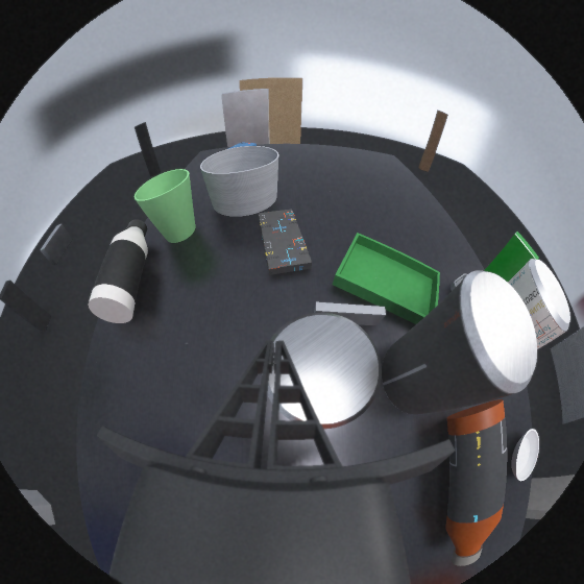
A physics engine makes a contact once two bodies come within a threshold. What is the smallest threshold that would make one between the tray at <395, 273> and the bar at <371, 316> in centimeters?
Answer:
1.4
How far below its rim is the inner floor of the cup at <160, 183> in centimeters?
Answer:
7.5
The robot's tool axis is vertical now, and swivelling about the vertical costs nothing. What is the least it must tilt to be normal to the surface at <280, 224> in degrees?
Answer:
0
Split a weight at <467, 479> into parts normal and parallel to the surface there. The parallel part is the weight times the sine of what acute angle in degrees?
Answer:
67
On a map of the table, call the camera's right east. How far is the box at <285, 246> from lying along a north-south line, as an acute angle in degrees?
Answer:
14
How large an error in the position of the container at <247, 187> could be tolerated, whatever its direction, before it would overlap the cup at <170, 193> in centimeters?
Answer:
2.2
